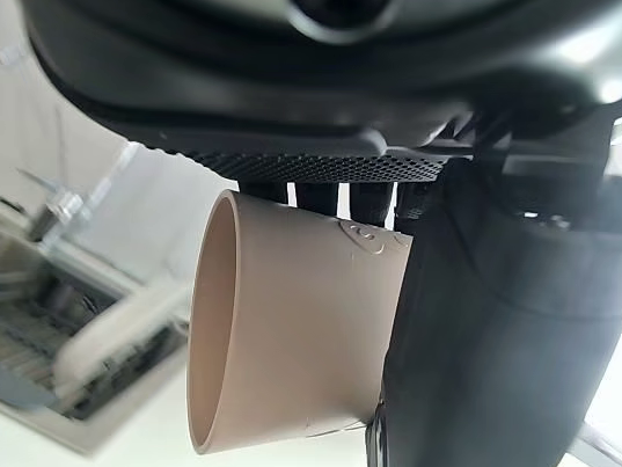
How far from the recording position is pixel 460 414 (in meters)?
0.063

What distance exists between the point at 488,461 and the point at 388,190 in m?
0.094

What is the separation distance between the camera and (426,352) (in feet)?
0.217

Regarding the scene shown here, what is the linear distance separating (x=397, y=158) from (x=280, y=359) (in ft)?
0.196

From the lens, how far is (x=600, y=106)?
49 mm

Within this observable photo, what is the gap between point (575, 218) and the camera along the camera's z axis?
0.157 feet

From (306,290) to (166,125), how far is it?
0.053 m

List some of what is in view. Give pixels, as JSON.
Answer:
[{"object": "cup", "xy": [287, 323]}]

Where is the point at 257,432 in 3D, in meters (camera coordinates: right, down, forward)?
(-0.014, 0.052, 0.092)

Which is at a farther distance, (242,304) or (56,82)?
(242,304)

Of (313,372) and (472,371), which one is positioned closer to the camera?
(472,371)

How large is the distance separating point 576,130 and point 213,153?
6.4 centimetres

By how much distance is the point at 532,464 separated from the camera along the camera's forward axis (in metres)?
0.062

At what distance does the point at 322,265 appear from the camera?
10.1 centimetres

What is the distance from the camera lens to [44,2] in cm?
4.8

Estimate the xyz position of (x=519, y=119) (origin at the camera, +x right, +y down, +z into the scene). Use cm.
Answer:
(3.2, -1.8, 5.2)

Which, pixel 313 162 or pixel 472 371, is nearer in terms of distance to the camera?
pixel 472 371

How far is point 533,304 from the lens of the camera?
5.1 cm
